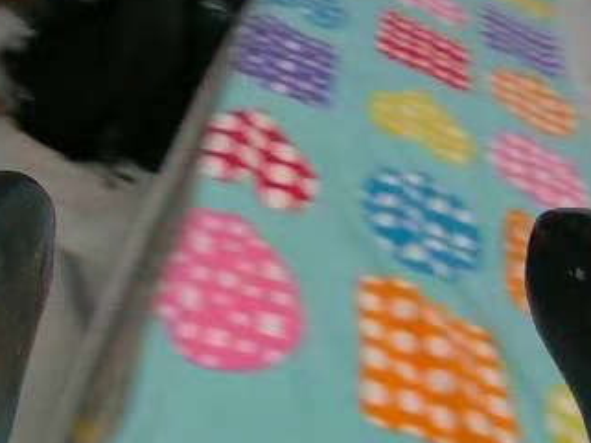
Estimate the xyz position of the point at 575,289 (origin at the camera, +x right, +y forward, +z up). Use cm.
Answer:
(3.4, 9.4, -0.8)

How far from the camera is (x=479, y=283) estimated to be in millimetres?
644

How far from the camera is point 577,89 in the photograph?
3.406 ft

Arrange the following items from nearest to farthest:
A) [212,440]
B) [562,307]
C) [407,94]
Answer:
[562,307] < [212,440] < [407,94]

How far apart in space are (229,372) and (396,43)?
55.5 centimetres

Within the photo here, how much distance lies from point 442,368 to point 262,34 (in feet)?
1.33

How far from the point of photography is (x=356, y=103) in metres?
0.76

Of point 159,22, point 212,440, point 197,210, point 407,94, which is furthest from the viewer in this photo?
point 159,22

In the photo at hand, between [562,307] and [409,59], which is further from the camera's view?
[409,59]

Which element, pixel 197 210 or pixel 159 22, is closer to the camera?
pixel 197 210

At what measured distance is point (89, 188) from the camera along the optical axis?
105.1 cm

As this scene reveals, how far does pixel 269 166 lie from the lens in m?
0.63

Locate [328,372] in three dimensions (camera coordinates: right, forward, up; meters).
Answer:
(0.021, 0.506, -0.100)

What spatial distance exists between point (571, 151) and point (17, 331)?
0.89m

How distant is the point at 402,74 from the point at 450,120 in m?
0.08

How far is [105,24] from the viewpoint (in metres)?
0.96

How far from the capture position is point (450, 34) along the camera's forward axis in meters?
0.98

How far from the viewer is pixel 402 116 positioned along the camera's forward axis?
0.78 meters

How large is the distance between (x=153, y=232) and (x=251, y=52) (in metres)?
0.25

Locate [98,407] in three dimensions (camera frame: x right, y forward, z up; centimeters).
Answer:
(-11.7, 44.3, -11.0)

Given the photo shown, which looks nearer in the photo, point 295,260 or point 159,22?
point 295,260

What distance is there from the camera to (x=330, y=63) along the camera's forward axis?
2.614 feet

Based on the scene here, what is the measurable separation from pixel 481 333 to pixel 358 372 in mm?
135
